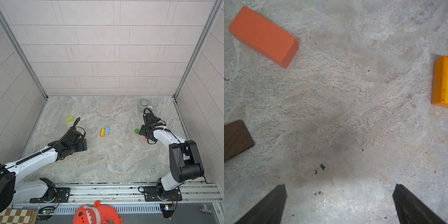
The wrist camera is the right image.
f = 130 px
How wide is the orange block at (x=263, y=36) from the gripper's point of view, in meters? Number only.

0.032

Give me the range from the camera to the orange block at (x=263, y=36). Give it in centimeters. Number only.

12.9

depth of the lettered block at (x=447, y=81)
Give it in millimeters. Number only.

154

